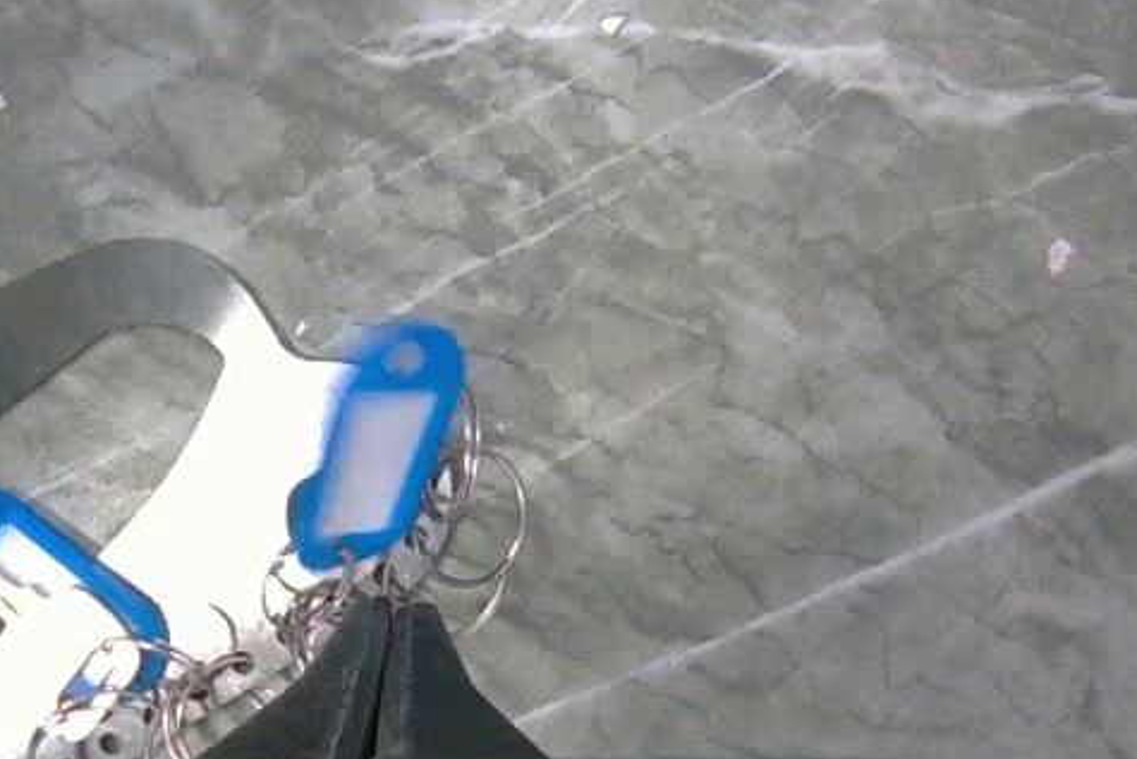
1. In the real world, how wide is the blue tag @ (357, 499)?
around 1.9 cm
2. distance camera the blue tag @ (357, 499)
around 17.6 cm
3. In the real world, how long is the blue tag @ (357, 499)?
around 4.5 cm
